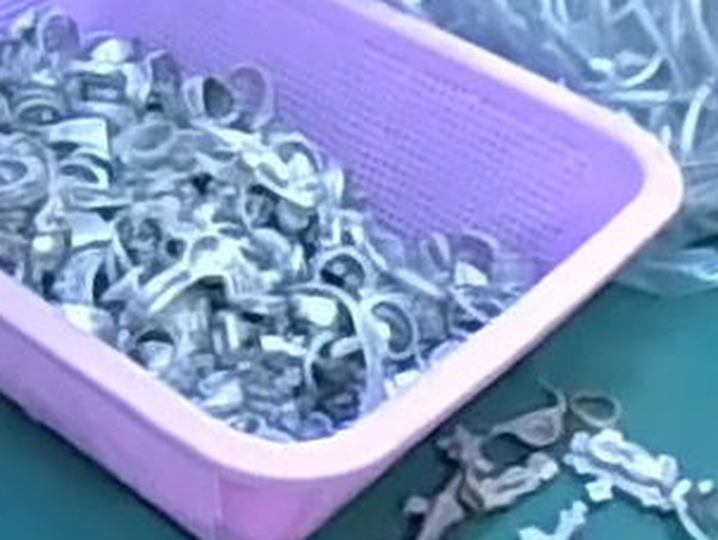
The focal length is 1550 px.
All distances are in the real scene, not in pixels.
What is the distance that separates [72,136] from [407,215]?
0.13 m

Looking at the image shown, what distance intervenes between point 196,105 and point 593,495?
216mm

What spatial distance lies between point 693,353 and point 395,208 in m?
0.12

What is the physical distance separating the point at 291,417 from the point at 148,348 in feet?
0.17

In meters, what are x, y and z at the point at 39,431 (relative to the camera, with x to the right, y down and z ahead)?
(-0.104, 0.052, 0.494)

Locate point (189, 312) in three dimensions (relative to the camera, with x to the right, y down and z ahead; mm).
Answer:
(-56, 14, 510)

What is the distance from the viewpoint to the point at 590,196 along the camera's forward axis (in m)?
0.55

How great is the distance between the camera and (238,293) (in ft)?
1.68

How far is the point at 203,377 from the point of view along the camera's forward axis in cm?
50.7

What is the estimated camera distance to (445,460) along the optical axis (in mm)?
510

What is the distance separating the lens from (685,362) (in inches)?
22.41

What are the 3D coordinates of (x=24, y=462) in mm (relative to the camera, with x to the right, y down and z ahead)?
(-106, 61, 484)

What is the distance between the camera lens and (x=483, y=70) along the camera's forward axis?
577mm

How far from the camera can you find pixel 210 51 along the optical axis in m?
0.63

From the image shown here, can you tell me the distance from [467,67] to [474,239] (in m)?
0.06

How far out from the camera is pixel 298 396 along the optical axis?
1.682 ft

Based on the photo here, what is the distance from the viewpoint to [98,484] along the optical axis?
478 mm

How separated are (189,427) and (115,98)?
219 mm
